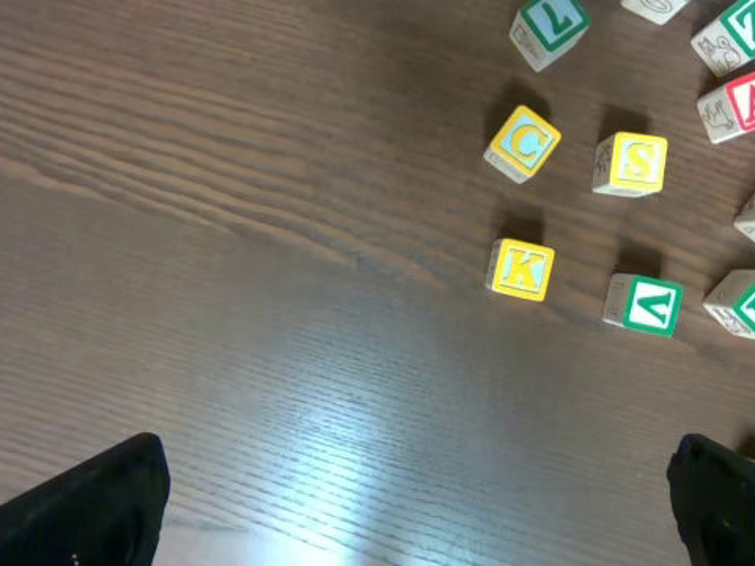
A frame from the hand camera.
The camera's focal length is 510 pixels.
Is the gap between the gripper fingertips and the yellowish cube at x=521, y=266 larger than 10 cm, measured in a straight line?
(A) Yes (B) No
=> A
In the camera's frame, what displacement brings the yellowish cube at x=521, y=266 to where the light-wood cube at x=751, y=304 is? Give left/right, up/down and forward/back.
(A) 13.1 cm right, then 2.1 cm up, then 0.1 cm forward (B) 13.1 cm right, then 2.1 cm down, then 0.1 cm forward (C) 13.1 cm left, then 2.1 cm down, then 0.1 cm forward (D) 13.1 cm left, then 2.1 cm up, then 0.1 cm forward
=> B
